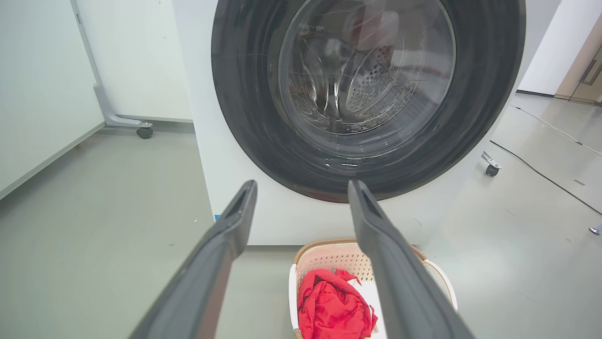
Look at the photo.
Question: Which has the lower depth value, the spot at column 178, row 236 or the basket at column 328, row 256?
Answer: basket at column 328, row 256

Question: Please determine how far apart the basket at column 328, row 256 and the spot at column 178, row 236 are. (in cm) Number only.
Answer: 44.8

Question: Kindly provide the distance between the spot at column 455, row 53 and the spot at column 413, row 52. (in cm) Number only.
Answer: 6.6

